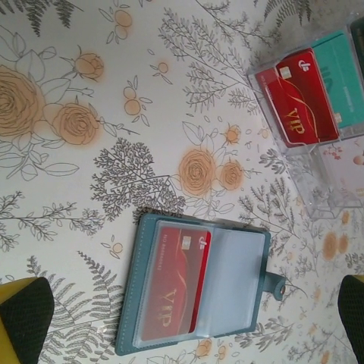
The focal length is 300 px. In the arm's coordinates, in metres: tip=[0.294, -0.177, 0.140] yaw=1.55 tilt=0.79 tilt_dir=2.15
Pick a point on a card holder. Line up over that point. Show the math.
Card holder: pixel (247, 273)
Where the gripper would land: (70, 231)
Error right in the image ≈ 0.163 m
Error up in the image ≈ -0.064 m
Image right, in the arm's axes = (cos(yaw), sin(yaw)) = (cos(1.55), sin(1.55)) = (0.021, 1.000)
Image up, in the arm's axes = (-sin(yaw), cos(yaw)) = (-1.000, 0.021)
Move = error right × image right + error up × image up = 0.163 × (0.021, 1.000) + (-0.064) × (-1.000, 0.021) = (0.067, 0.162) m
Goal = tip + move = (0.294, -0.177) + (0.067, 0.162) = (0.361, -0.015) m
Length of the move = √(0.067² + 0.162²) = 0.175 m
Lined up already (within 0.02 m)? 0.175 ≥ 0.02, so no
